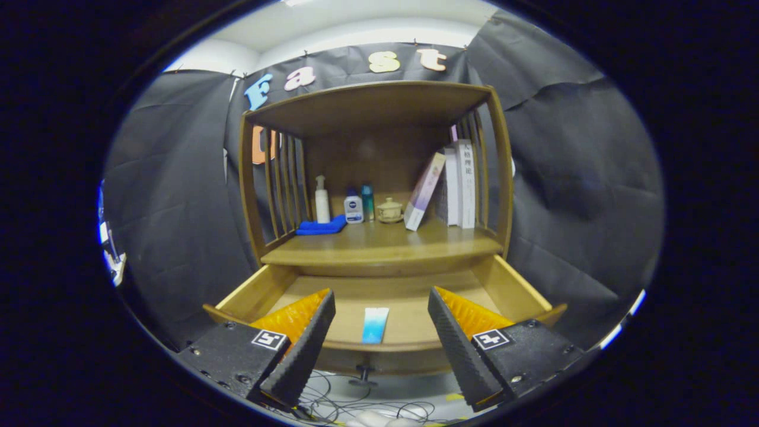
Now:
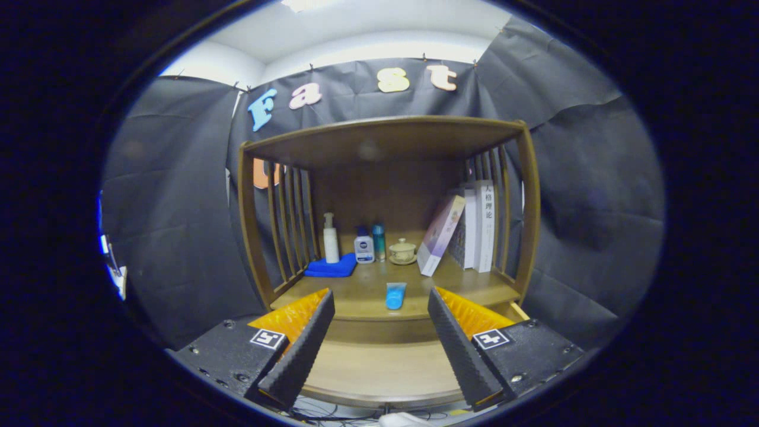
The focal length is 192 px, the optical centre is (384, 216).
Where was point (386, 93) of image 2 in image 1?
[377, 74]
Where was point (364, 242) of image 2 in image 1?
[353, 201]
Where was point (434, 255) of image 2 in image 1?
[417, 209]
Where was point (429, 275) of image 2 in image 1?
[414, 229]
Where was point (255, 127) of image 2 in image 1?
[251, 108]
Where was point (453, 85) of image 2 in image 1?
[442, 66]
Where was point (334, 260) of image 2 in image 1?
[325, 220]
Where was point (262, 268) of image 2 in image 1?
[256, 219]
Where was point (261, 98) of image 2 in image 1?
[257, 82]
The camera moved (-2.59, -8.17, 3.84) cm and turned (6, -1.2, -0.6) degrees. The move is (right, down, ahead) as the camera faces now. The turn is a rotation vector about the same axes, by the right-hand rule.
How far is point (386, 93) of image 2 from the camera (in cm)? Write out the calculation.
Same point in image 1: (377, 74)
Lens distortion: too large to triangulate
Depth ≈ 91.4 cm
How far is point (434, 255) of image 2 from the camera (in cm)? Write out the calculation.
Same point in image 1: (417, 209)
Lens distortion: too large to triangulate
Depth ≈ 45.5 cm
